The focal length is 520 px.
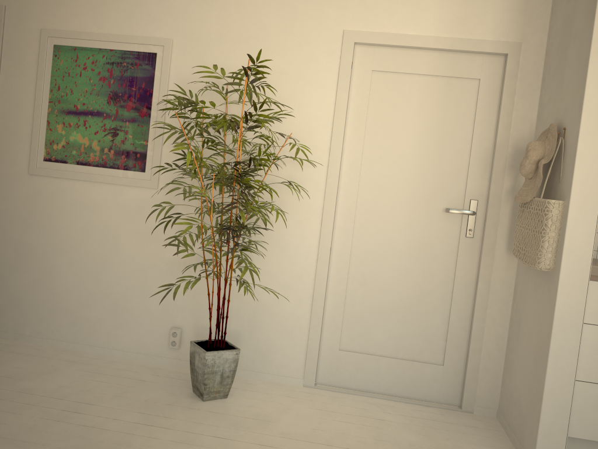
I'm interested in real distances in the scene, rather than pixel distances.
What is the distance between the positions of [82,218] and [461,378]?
2.41m

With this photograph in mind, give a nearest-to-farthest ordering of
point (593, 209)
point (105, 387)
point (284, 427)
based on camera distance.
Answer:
point (593, 209) → point (284, 427) → point (105, 387)

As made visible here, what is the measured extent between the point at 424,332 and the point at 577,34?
1677 mm

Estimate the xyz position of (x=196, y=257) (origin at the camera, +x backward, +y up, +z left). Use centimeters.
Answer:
(-304, -22, 60)

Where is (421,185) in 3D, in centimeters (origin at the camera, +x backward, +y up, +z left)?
(-290, 20, -69)

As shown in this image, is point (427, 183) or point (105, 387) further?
point (427, 183)

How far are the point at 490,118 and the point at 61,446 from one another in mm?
2585

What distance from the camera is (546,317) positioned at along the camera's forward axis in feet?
7.53

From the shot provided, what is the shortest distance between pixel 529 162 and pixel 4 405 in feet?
8.72

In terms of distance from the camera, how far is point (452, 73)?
2853 mm

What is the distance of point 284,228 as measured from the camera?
2972mm

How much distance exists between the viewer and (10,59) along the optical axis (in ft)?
10.3

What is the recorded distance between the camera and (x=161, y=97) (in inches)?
119

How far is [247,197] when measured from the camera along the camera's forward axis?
8.34 feet

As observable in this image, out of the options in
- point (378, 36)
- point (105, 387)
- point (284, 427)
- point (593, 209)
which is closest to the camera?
point (593, 209)

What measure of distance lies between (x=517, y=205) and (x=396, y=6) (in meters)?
1.27

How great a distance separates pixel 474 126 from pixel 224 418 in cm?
200

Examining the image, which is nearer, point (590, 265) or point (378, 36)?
point (590, 265)

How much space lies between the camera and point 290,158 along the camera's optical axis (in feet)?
8.75

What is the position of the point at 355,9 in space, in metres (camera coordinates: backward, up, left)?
(-2.88, 1.17, -0.32)

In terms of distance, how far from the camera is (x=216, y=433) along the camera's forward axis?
2.30 meters

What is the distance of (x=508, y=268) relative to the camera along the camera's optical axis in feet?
9.26

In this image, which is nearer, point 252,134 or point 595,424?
point 595,424
